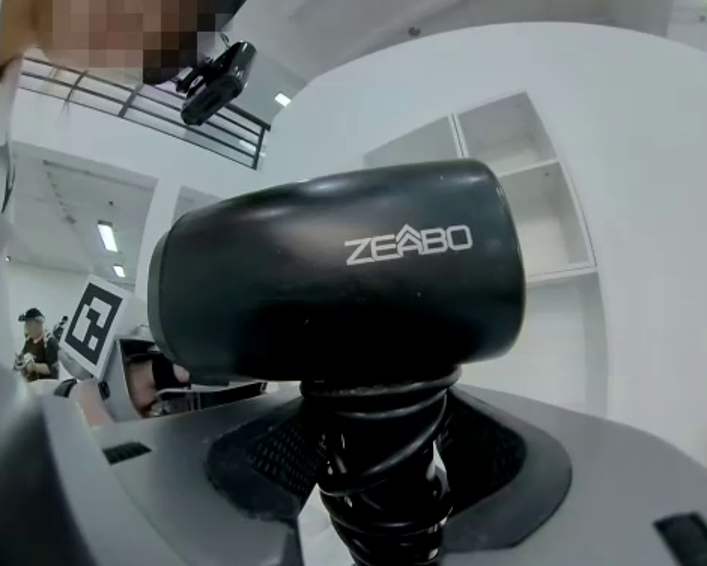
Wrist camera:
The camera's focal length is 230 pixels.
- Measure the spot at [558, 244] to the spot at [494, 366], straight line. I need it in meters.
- About 0.492 meters
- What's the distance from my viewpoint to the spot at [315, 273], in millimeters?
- About 74 millimeters
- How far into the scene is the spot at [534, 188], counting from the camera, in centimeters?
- About 56.5 centimeters
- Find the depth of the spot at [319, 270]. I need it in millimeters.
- About 74 millimeters
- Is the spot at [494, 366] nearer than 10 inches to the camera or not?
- No
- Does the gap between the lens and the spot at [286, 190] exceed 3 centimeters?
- Yes
